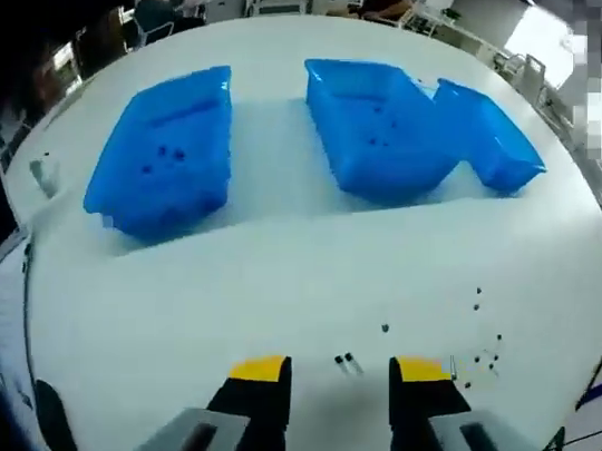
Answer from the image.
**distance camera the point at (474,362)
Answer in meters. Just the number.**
0.122

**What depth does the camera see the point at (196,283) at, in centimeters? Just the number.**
15.1

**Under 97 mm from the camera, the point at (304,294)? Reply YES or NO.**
NO

